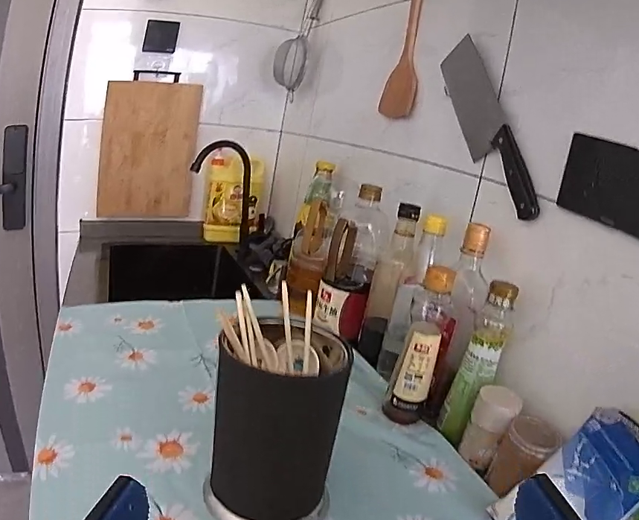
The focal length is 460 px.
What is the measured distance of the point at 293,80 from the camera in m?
1.090

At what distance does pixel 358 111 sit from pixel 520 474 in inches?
28.18

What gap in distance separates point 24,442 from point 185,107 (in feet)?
3.852

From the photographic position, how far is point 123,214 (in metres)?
1.144

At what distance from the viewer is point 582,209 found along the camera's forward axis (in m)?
0.434

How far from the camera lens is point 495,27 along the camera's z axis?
0.555 m

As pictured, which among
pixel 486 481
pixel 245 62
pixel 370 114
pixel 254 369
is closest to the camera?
pixel 254 369

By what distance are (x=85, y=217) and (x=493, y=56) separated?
1037 mm

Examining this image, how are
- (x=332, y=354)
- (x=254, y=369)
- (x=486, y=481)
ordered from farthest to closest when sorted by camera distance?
1. (x=486, y=481)
2. (x=332, y=354)
3. (x=254, y=369)

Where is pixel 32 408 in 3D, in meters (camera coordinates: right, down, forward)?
(-0.932, 0.426, 1.211)

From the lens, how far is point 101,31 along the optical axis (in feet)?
3.234

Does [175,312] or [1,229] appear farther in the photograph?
[1,229]

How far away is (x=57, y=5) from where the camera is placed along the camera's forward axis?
0.914 metres

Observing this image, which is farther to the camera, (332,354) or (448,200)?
(448,200)

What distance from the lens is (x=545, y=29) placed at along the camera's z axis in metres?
0.477

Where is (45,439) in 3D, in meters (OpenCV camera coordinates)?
(-0.296, 0.174, 0.398)

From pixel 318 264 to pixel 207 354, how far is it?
0.859 ft

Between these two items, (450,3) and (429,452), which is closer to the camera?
(429,452)

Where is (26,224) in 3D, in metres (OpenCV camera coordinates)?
(-0.791, -0.134, 1.070)

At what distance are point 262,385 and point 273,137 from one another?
106.5 cm

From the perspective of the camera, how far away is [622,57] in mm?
383

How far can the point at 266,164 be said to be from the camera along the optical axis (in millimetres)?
1291

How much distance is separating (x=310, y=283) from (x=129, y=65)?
768 millimetres
